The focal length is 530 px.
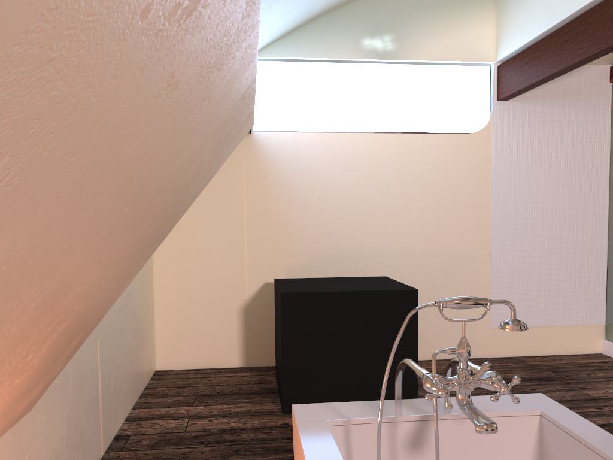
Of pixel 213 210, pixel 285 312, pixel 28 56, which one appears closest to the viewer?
pixel 28 56

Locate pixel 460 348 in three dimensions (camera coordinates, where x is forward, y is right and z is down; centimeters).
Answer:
(134, 39, 25)

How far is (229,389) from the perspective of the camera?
3842mm

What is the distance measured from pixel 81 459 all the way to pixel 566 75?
4601 millimetres

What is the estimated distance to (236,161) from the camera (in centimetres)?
427

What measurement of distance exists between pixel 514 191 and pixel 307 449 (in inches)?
150

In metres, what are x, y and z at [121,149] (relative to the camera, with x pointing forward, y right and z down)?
(0.71, -0.25, -0.14)

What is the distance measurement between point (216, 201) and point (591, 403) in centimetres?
305

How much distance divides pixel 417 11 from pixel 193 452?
378 cm

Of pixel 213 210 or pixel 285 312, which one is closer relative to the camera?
pixel 285 312

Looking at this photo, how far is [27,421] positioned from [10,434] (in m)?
0.13

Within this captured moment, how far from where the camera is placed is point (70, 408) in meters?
2.29

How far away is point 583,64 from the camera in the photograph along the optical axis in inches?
136

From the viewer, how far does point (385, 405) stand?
1602 mm

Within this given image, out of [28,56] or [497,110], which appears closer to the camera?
[28,56]

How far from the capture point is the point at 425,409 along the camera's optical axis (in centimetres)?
156

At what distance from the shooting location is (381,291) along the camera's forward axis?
332 cm

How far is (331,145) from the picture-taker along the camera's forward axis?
4350 millimetres

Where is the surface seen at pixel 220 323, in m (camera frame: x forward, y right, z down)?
(4.35, -0.70, 0.59)

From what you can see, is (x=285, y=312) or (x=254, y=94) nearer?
(x=254, y=94)

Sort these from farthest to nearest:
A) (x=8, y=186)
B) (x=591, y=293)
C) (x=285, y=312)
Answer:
(x=591, y=293)
(x=285, y=312)
(x=8, y=186)

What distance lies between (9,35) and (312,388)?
3165 millimetres

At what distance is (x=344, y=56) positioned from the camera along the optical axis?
4.35 meters
